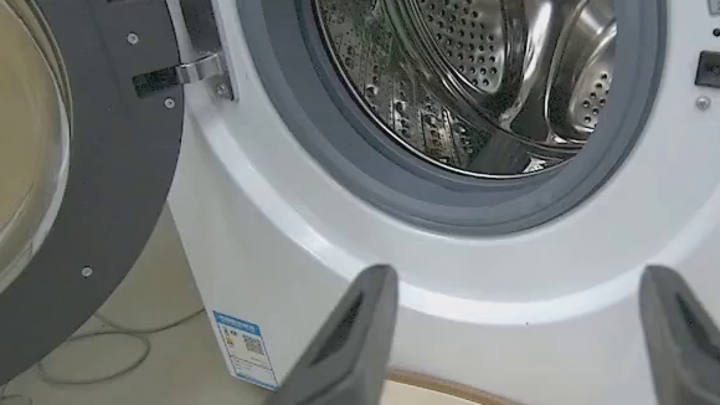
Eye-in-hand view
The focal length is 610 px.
**The surface at (260, 203) and the surface at (14, 296): which one is nearer to the camera? Reply in plain English.**
Pretty sure it's the surface at (14, 296).

**Between the surface at (276, 123) and the surface at (657, 234), which is further from where the shot was taken? Reply in plain English.**
The surface at (276, 123) is the farther one.

**How far do you reckon the surface at (270, 82) is from the surface at (657, 234)? Reply in plain English.**
approx 351 mm

**Quick one: depth of the surface at (138, 314)? Reply in plain English.**
Approximately 1052 mm.

**Of the two, the surface at (270, 82) and the surface at (360, 357), which is closest to the camera? Reply in plain English.**
Pretty sure it's the surface at (360, 357).

**What's the straight distance from the surface at (138, 314) over to the surface at (360, 357)? Reply in plain English.**
It's about 1032 mm.

**Estimate the real-world distance between the surface at (14, 296) and the surface at (260, 203). Reply in plain English.**
Looks like 209 mm.

